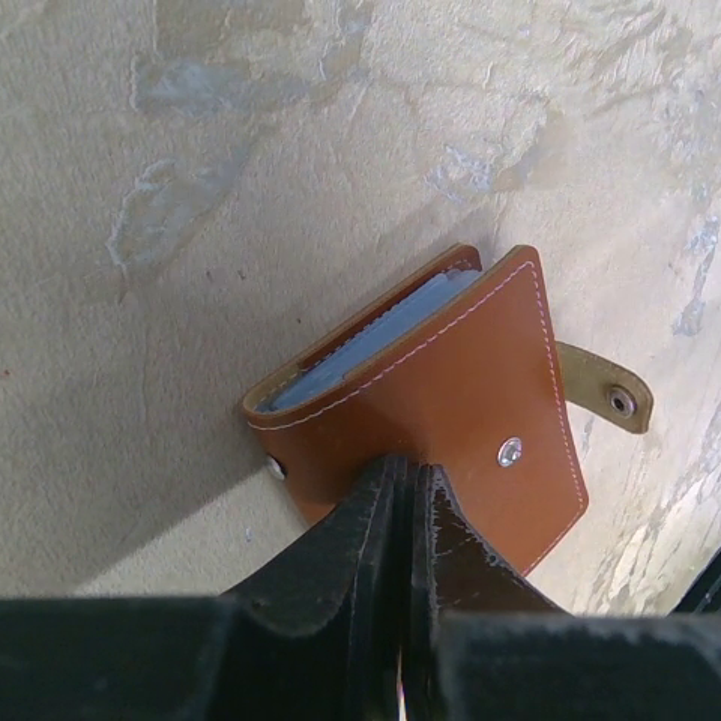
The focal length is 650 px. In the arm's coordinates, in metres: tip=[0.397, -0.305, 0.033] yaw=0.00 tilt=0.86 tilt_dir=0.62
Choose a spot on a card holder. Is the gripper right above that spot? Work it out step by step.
Card holder: at (452, 401)
Spot straight below the gripper: (347, 435)
Gap right in the image ≈ 0.013 m
Gap up in the image ≈ 0.014 m
Image right, in the arm's axes = (cos(yaw), sin(yaw)) = (cos(0.00), sin(0.00)) = (1.000, 0.000)
Image up, in the arm's axes = (-sin(yaw), cos(yaw)) = (0.000, 1.000)
Move = gap right · image right + gap up · image up = 0.013 · (1.000, 0.000) + 0.014 · (0.000, 1.000) = (0.013, 0.014) m
New position = tip + move = (0.397, -0.305) + (0.013, 0.014) = (0.410, -0.291) m
Length of the move = √(0.013² + 0.014²) = 0.019 m
Lined up (within 0.02 m)? 0.019 < 0.02, so yes
